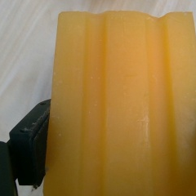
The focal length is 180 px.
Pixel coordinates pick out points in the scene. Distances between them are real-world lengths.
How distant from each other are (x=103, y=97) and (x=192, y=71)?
0.041 metres

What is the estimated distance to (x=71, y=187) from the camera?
7.1 centimetres

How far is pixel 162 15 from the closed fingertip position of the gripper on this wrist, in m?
0.122

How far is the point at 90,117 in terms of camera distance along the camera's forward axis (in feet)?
0.248

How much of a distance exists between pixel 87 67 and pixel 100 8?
0.423 feet

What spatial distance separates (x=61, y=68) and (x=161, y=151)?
0.056 metres

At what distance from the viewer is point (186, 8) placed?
17.5cm

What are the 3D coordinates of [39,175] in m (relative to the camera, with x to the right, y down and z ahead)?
(-0.023, 0.031, 0.072)

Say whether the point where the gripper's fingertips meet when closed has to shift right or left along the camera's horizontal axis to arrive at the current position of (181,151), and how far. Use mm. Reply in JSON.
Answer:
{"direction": "right", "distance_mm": 18}

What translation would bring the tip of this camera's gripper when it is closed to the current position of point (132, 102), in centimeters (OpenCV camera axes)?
(-0.1, -0.5, -3.7)

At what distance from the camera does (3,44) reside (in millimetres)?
183

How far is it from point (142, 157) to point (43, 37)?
0.157 m

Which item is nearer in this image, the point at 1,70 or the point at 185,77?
the point at 185,77

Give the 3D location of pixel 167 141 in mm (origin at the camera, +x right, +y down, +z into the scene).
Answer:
(29, 18, 72)

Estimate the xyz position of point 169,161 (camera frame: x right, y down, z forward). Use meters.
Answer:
(0.029, 0.026, 0.071)

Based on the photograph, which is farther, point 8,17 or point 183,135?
point 8,17

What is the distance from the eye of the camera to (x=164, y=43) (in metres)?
0.080

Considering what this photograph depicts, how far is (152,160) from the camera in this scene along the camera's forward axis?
71mm

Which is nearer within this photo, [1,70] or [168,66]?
[168,66]

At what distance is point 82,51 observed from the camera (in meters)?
0.082

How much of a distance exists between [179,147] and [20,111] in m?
0.145

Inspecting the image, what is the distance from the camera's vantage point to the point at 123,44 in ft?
0.263

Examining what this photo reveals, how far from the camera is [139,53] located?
3.11 inches

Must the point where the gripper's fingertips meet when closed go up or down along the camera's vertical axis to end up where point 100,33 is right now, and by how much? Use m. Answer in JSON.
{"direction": "up", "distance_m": 0.037}
